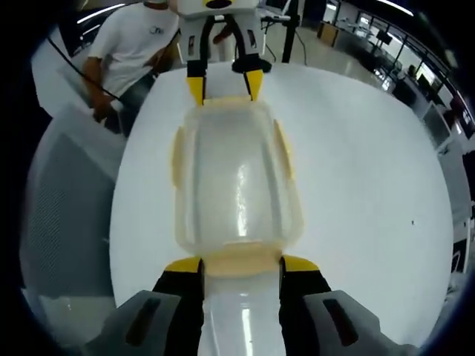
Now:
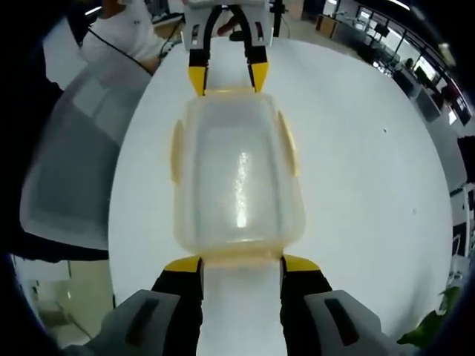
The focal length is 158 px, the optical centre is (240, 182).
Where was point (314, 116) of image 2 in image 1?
[349, 244]
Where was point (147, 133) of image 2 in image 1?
[136, 268]
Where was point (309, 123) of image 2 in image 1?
[342, 258]
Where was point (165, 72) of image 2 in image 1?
[142, 137]
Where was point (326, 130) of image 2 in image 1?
[358, 261]
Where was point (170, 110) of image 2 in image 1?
[156, 238]
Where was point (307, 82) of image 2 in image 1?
[347, 170]
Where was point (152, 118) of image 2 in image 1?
[135, 244]
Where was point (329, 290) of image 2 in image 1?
on the gripper
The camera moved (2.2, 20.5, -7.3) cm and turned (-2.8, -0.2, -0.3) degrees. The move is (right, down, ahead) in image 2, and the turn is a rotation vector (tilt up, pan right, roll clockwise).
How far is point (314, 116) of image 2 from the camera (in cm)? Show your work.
Same point in image 1: (349, 244)
Lens distortion: too large to triangulate
Depth: about 25.2 cm
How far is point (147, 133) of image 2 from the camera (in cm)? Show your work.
Same point in image 1: (136, 268)
Lens distortion: too large to triangulate
Depth: about 24.3 cm
